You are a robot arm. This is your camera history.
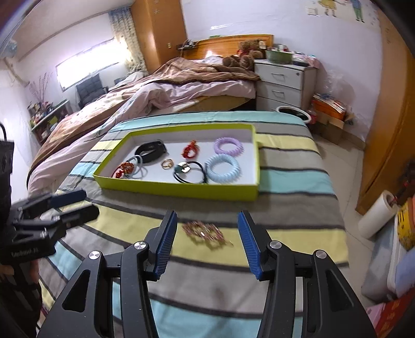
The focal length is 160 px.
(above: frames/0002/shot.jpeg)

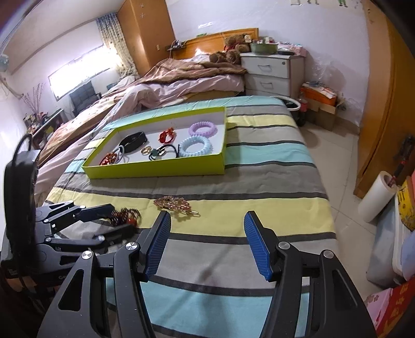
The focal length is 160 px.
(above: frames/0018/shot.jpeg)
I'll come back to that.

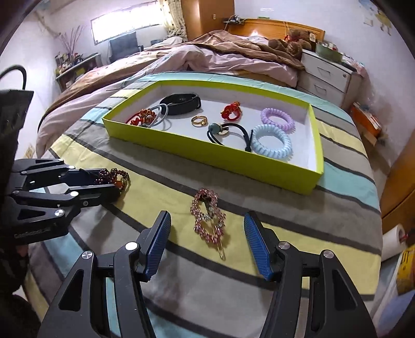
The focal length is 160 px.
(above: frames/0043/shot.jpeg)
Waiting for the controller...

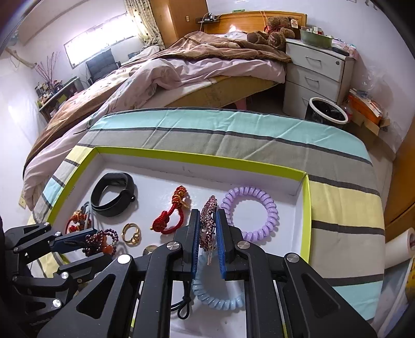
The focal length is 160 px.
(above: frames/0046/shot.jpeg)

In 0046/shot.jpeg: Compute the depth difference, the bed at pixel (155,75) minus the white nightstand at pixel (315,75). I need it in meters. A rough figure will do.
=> -0.09
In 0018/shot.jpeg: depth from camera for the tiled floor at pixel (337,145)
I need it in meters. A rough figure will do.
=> 0.89
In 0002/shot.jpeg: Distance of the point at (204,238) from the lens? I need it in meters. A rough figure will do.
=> 0.18
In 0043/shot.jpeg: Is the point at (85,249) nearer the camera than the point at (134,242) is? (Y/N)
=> N
